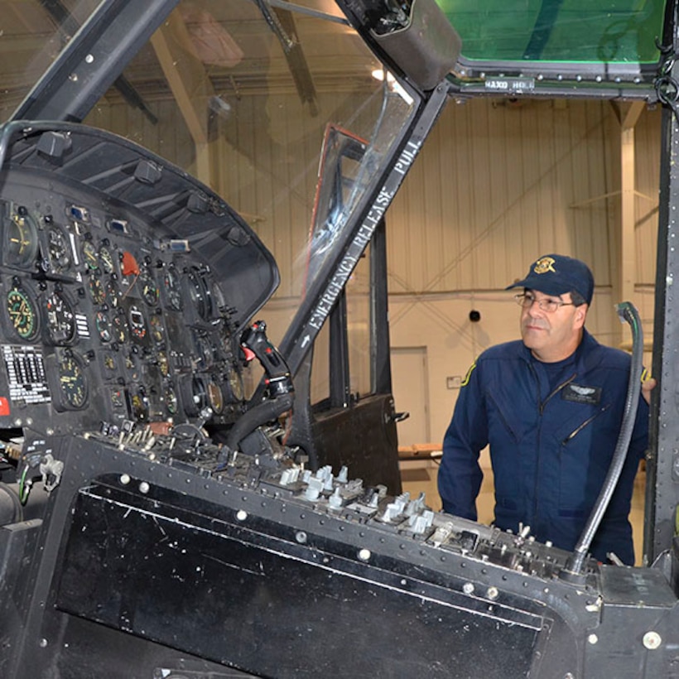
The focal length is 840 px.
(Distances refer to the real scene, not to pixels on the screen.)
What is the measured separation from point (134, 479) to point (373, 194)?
1.69 meters

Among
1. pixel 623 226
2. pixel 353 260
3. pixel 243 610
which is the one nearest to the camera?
pixel 243 610

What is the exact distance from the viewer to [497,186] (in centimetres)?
1123

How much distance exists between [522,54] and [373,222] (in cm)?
79

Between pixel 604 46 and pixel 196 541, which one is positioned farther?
pixel 604 46

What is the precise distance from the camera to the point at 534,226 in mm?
11219

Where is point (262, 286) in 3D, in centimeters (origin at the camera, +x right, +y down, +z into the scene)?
(-30, -21, 330)

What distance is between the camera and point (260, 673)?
1.50 metres

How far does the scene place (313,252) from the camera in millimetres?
3182

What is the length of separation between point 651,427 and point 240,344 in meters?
1.74

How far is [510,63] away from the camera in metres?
2.69

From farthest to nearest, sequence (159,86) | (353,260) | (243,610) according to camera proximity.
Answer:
(353,260) > (159,86) > (243,610)

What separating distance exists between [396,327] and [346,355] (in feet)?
24.6

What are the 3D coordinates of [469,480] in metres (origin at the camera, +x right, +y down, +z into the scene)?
(0.41, 0.44, 2.66)

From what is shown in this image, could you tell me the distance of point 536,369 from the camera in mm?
2572

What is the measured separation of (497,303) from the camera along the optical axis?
11.2 metres

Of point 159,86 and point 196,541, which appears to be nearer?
point 196,541

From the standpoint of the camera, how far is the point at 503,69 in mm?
2701

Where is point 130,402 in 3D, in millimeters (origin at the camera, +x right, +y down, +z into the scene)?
(-611, 185, 2469)

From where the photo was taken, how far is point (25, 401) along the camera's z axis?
191 cm

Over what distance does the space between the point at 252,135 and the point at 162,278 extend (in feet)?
1.92

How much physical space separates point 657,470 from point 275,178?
1.70 metres
